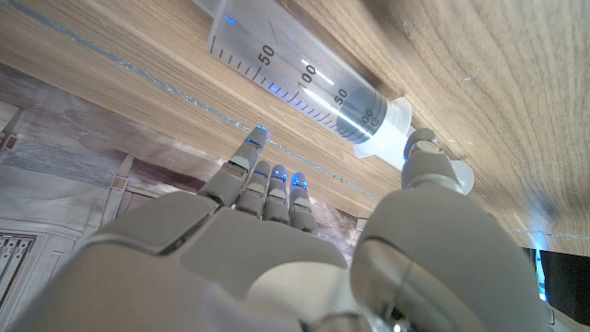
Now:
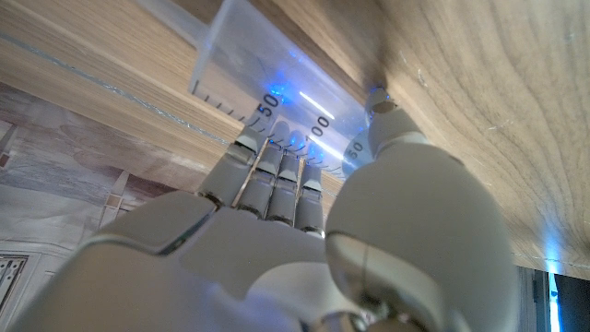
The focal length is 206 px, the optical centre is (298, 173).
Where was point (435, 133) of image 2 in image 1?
[421, 88]
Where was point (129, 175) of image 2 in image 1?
[134, 159]
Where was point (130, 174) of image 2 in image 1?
[134, 158]
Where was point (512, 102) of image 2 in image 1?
[480, 50]
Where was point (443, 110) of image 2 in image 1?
[426, 63]
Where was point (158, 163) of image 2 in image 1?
[161, 149]
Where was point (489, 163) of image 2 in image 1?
[468, 119]
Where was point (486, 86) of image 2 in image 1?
[458, 35]
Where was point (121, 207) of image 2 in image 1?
[126, 189]
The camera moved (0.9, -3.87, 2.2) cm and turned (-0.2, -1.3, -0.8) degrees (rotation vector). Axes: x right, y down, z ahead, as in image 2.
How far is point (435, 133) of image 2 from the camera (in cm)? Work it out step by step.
Same point in image 1: (421, 88)
Lens distortion: small, but non-square pixels can throw off triangulation
Estimated depth ≈ 15.3 cm
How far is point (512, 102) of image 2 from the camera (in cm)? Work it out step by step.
Same point in image 1: (480, 50)
Lens distortion: small, but non-square pixels can throw off triangulation
Estimated depth ≈ 11.2 cm
